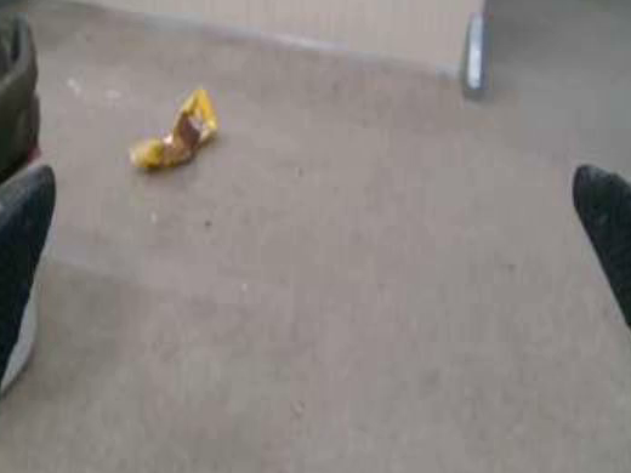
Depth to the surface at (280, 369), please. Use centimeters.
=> 65.7 centimeters
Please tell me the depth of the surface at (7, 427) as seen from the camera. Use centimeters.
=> 55.2 centimeters
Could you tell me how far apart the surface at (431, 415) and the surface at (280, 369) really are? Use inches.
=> 6.3 inches
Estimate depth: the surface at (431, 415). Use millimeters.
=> 635 millimeters
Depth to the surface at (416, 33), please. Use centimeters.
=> 145.8 centimeters
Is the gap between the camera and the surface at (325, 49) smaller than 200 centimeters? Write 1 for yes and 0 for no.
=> 1
